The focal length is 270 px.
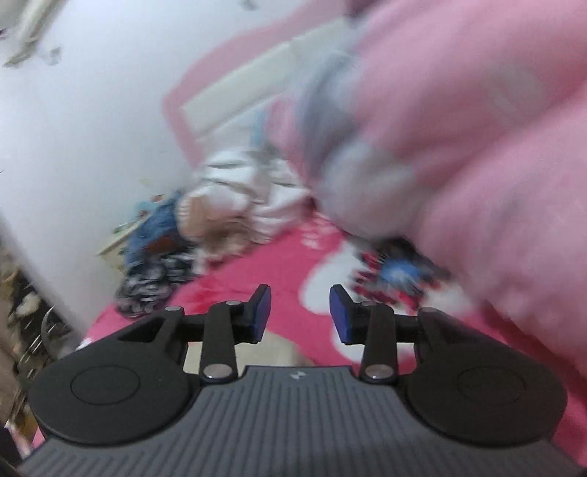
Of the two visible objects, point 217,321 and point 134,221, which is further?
point 134,221

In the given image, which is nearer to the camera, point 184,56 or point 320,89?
point 320,89

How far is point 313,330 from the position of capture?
267 mm

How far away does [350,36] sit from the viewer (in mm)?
224

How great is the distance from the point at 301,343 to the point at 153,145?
1502mm

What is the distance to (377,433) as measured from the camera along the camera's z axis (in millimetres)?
38

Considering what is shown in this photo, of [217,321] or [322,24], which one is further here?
[322,24]

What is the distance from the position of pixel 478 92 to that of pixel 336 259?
0.844 ft

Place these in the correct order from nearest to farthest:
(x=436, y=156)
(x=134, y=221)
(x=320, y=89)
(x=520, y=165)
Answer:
(x=520, y=165) → (x=436, y=156) → (x=320, y=89) → (x=134, y=221)

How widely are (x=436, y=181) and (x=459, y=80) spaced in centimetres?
8.0

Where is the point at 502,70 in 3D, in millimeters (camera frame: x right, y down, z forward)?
(123, -97, 112)

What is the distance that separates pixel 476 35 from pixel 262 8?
4.058 feet

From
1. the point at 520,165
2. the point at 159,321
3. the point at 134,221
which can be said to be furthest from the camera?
the point at 134,221

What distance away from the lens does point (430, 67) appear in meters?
0.146

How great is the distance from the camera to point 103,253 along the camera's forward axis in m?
1.294

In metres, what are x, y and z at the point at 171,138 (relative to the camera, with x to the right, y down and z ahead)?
(-0.708, -0.501, 1.329)

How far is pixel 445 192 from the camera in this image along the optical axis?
0.183 meters

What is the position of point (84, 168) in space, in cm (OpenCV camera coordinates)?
(-146.5, -41.3, 140.1)

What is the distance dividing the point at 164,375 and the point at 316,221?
415 mm

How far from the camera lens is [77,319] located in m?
1.189

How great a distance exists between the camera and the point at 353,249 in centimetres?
34.5

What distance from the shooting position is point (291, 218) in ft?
1.617

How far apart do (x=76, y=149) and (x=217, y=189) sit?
5.527 ft
